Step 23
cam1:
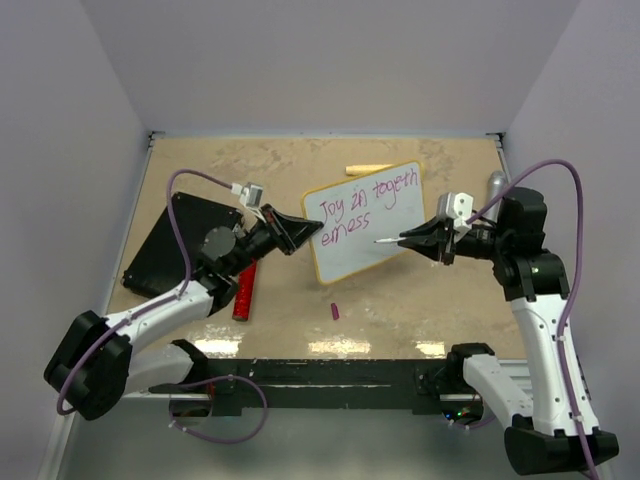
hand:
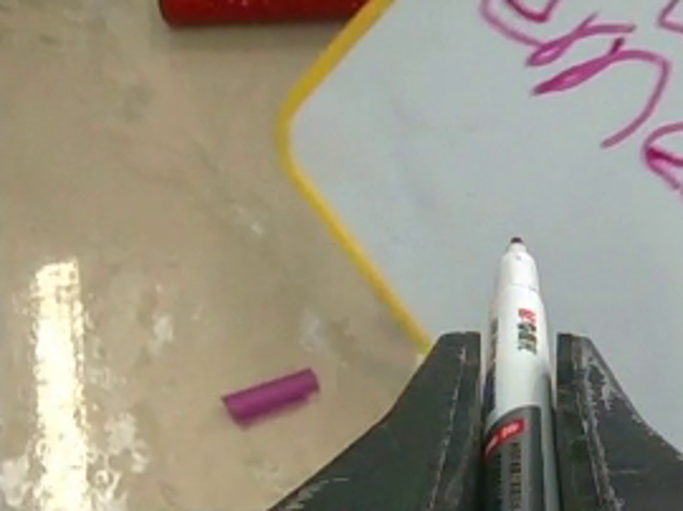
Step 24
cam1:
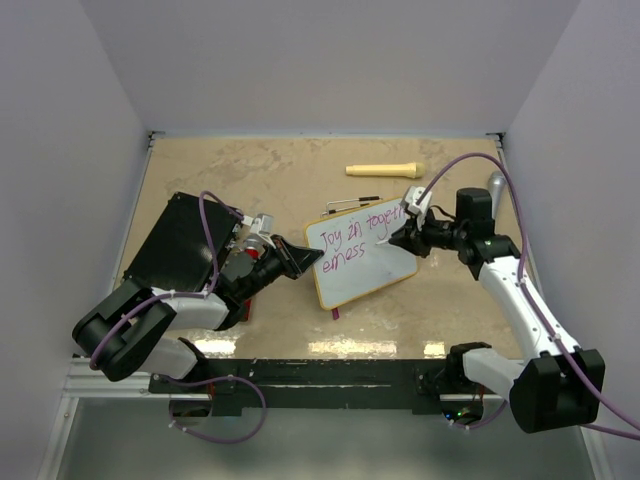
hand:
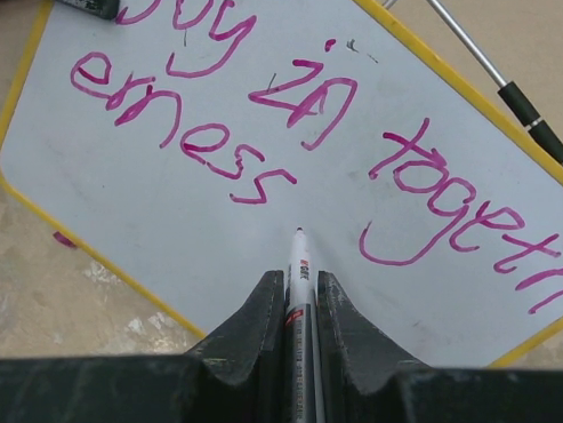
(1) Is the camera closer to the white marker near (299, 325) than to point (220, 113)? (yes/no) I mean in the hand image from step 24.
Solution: Yes.
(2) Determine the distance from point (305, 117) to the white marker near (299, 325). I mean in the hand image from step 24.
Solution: 12.0 centimeters.
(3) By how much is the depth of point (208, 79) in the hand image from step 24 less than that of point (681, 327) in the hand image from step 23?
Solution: 5.1 centimeters.
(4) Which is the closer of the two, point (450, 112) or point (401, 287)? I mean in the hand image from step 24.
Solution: Point (450, 112).
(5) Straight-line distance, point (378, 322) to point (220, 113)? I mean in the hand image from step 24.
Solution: 13.6 centimeters.
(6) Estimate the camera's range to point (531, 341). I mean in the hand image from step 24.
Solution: 22.0 centimeters.
